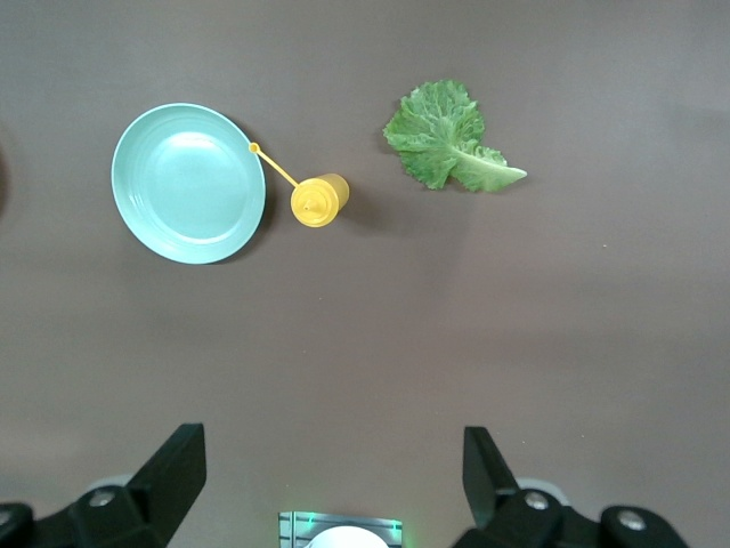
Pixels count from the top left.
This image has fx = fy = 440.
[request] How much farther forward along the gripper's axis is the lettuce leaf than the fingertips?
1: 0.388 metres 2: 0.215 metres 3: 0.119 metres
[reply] 1
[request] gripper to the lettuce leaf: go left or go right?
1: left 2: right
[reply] 2
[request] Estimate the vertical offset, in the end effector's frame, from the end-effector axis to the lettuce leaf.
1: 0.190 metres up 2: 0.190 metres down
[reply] 1
